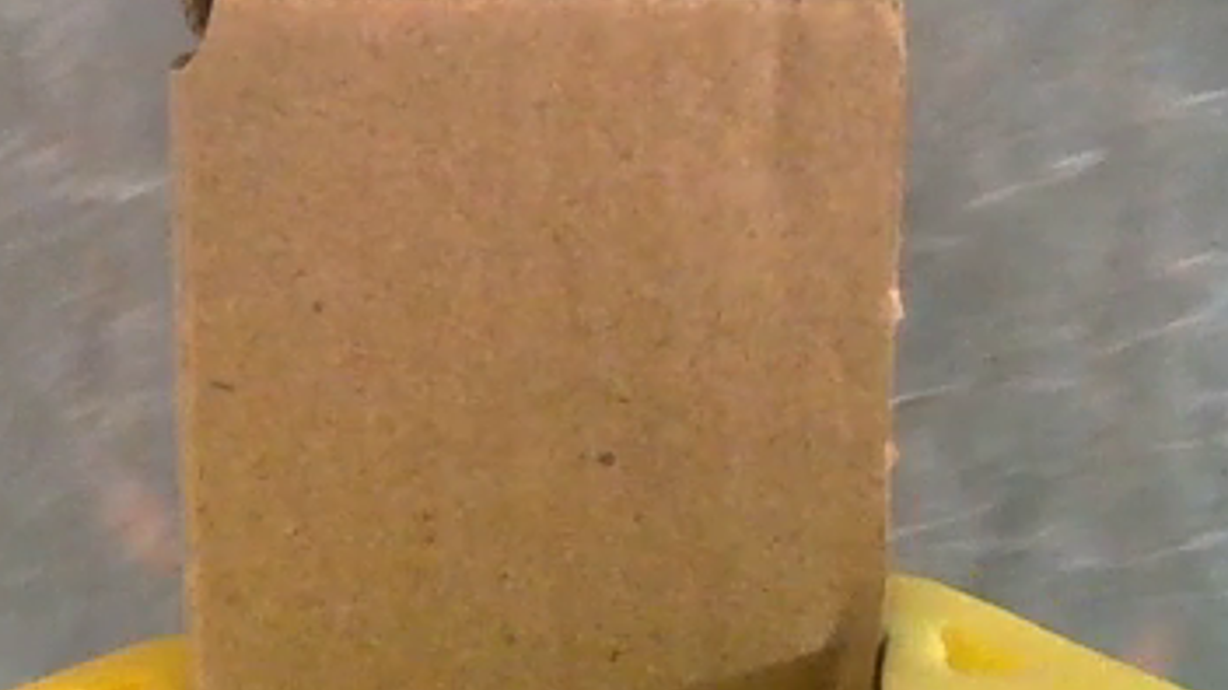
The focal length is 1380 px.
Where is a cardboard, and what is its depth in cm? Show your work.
Location: (540, 211)
Opposite edges: (187, 469), (883, 469)
Span in the image = 883 - 187 = 696 px
Real span ≈ 4.0 cm
Distance = focal length · real span / span in the image = 1380 · 4.0 / 696 = 7.9 cm
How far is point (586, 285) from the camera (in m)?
0.078
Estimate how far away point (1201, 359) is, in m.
0.208
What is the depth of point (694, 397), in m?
0.078
